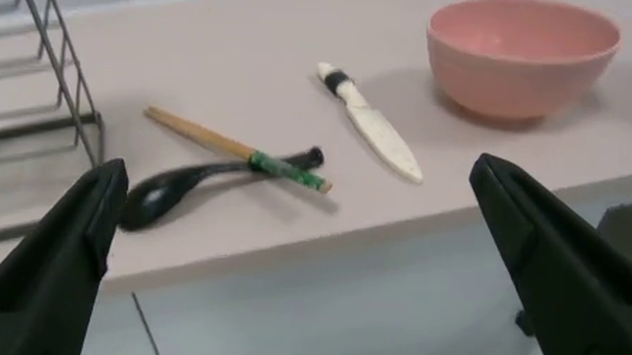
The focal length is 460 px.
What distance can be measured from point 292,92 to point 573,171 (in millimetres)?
255

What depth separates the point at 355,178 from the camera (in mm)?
358

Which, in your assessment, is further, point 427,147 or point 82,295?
point 427,147

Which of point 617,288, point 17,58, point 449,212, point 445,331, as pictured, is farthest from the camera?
point 17,58

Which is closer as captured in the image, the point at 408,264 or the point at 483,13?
the point at 408,264

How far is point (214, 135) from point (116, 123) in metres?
0.12

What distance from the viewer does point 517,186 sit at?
0.12 metres

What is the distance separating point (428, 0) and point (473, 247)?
0.45m

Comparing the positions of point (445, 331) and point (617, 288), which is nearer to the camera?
point (617, 288)

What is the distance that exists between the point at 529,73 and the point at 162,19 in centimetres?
53.0

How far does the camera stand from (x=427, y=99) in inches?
17.91

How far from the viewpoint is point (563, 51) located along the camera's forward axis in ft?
1.45

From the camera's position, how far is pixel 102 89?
0.49 metres

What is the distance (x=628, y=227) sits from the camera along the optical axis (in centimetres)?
80.9

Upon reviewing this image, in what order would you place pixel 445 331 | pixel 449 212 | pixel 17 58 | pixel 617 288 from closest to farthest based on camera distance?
pixel 617 288
pixel 449 212
pixel 445 331
pixel 17 58

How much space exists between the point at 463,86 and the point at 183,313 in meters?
0.28

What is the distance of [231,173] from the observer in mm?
362

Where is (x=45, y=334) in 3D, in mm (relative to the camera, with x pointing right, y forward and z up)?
(-47, 75, -27)

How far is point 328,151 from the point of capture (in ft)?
1.27

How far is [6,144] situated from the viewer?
0.41 metres

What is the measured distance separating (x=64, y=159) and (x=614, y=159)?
1.458ft

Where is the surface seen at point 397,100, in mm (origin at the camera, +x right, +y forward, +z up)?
(76, 454, 72)

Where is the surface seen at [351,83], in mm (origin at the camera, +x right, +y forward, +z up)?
(33, 460, 90)
